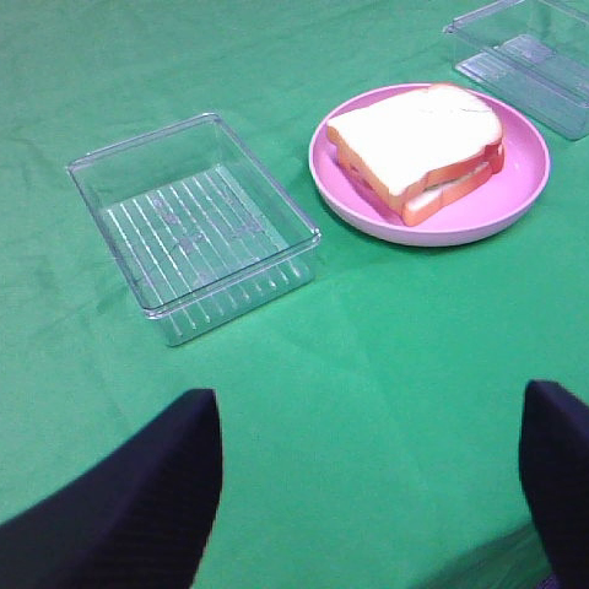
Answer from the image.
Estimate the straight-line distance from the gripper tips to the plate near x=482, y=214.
41.8 cm
